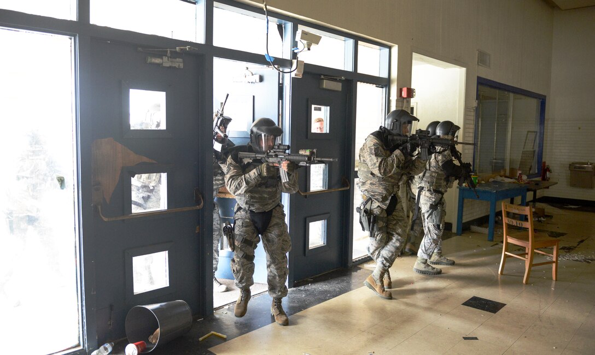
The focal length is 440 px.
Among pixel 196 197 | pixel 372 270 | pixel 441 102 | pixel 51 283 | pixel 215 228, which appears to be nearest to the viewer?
pixel 51 283

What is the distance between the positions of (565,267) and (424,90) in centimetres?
354

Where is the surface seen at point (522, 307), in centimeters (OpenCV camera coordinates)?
(210, 122, 408)

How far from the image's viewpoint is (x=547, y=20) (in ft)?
34.1

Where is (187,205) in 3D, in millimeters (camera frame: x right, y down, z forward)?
(-892, 225, 3553)

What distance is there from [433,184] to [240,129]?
2.35 meters

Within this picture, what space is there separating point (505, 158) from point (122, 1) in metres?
8.22

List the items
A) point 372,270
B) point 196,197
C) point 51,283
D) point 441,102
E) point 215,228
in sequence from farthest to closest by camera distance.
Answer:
point 441,102
point 372,270
point 215,228
point 196,197
point 51,283

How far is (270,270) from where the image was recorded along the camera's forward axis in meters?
3.71

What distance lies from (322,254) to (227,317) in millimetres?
1535

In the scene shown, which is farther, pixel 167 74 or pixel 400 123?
pixel 400 123

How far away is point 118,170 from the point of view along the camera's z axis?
3115 mm

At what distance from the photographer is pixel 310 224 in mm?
4746

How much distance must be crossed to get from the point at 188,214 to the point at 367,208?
1.74 m

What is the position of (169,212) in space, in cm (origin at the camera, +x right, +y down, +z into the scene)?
(-99, 27, 338)

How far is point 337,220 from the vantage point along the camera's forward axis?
5.10 meters

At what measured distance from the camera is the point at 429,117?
7.50 meters

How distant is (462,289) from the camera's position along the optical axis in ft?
15.0

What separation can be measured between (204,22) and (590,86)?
10.4 meters

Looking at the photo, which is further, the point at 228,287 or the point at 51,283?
the point at 228,287

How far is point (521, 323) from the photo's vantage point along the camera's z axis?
3727 millimetres

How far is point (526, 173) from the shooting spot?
9.93 meters
